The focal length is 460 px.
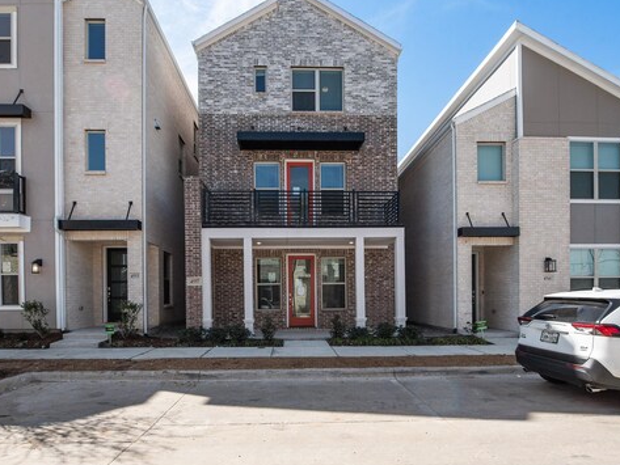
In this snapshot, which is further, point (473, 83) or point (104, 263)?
point (473, 83)

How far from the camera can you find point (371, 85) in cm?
1497

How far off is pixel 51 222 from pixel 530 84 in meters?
14.4

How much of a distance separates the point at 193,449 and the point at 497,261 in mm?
12256

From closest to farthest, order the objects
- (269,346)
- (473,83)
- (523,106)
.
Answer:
(269,346) → (523,106) → (473,83)

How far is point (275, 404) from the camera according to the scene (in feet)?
23.1

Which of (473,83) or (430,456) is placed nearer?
(430,456)

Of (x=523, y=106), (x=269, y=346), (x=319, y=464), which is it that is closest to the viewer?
(x=319, y=464)

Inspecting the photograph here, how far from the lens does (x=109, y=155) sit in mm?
13231

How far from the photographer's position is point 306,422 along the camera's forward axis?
6191 mm

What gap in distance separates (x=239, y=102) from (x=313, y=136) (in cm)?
268

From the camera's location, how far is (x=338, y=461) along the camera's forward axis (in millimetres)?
4877

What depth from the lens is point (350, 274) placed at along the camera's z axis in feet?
48.8

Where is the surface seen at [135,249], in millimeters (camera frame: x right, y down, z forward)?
(-4948, 487, 13038)

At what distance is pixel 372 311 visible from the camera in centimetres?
1461

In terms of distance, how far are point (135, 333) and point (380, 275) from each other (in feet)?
24.5

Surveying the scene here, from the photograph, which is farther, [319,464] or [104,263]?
[104,263]

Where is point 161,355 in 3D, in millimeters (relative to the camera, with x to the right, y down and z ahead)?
(-3287, 2734, 10167)

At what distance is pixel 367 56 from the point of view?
15.0 metres

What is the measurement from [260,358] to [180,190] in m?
9.82

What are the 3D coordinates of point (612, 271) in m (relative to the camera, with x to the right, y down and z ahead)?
(9.06, 1.18, 14.07)

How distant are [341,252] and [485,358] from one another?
6.05 m

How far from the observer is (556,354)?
23.3ft
